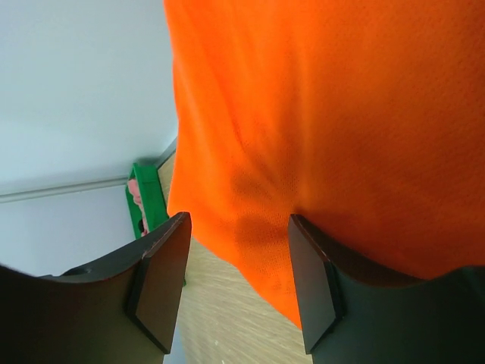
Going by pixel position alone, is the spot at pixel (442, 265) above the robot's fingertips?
no
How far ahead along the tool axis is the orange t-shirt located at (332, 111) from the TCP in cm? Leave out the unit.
1.1
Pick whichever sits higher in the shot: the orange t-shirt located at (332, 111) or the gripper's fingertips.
the orange t-shirt located at (332, 111)
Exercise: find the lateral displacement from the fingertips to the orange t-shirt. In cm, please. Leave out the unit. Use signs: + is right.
3.7
